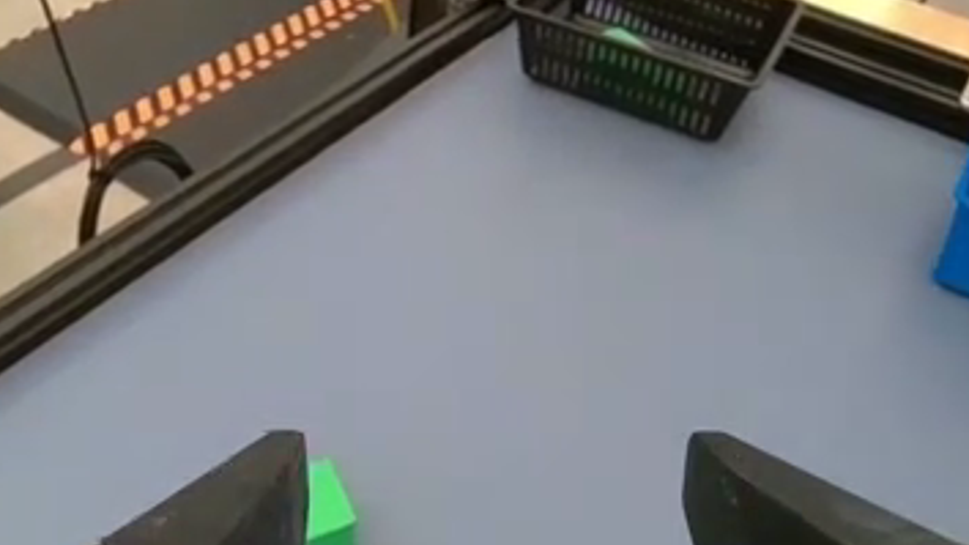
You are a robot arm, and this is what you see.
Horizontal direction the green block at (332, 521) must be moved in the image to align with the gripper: right.
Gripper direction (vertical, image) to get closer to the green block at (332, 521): down.
